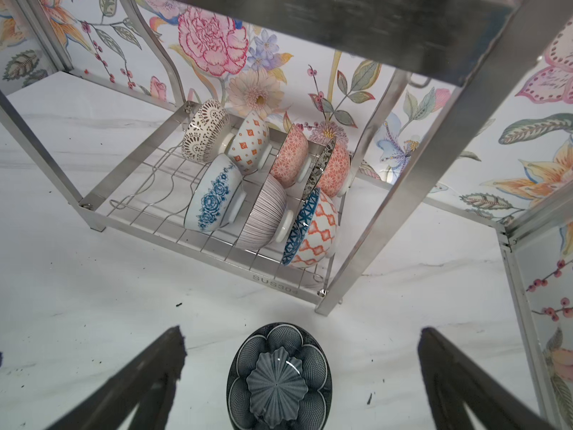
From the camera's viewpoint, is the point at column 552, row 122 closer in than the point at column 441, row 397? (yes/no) No
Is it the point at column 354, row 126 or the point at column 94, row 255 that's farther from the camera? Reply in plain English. The point at column 354, row 126 lies farther out.
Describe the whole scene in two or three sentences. A metal rack holding several patterned bowls stands on a white, marble-look surface. Behind it are panels printed with colourful flowers and leaves. In front of the rack is a dark, scalloped dish, with blurry dark gripper fingers on either side.
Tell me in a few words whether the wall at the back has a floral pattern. Yes, it does.
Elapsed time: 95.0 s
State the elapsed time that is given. The elapsed time is 95.0 s.
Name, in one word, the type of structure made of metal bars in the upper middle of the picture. Rack
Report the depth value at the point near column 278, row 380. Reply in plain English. It's roughly 30.7 centimeters from the lens.
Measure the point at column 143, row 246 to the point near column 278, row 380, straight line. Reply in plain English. About 27.8 centimeters apart.
